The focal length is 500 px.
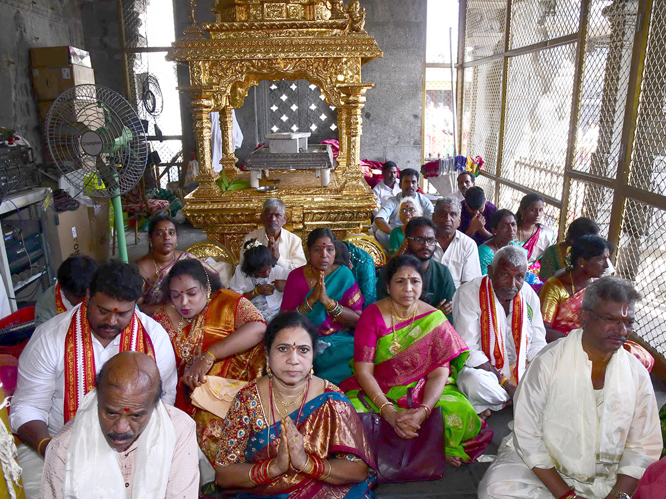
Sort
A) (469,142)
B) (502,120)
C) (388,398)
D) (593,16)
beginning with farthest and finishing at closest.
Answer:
(469,142)
(502,120)
(593,16)
(388,398)

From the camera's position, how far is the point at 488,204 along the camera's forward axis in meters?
5.53

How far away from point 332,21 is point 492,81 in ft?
11.3

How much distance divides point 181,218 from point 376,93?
4.12 m

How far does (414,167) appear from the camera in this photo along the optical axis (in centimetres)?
931

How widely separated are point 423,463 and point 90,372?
64.0 inches

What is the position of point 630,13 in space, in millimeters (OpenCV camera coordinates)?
(2445, -1936, 4093)

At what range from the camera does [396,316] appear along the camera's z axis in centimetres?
268

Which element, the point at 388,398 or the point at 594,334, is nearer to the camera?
the point at 594,334

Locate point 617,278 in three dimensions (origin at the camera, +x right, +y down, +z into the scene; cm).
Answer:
(117, 12, 205)

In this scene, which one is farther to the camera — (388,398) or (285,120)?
(285,120)

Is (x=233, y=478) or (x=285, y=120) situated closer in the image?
(x=233, y=478)

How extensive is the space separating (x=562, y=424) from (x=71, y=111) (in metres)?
4.57

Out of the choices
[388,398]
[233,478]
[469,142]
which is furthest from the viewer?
[469,142]

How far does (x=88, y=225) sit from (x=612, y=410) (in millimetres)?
5819

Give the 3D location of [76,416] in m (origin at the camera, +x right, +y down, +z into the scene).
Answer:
(-0.81, 0.53, 1.59)

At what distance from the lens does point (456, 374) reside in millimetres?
2921

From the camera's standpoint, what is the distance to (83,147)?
12.6 feet

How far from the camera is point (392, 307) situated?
2.71 meters

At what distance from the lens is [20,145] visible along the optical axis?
5.17 meters

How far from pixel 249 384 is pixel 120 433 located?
0.62 m

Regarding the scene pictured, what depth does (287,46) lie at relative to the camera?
4864 millimetres

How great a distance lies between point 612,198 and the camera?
167 inches
